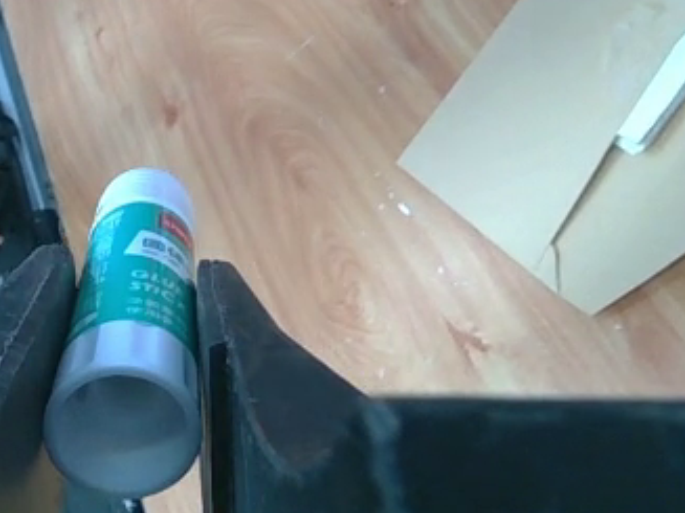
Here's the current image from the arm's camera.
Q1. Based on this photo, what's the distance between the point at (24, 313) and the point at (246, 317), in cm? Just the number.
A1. 2.8

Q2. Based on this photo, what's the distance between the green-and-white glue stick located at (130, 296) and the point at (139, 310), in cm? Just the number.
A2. 0.5

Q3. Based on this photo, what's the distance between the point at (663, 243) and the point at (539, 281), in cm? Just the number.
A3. 5.0

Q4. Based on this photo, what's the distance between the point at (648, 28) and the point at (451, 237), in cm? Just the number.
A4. 12.1

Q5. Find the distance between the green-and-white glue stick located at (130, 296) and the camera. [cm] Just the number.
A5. 12.3

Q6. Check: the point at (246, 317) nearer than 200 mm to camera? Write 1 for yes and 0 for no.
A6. 1

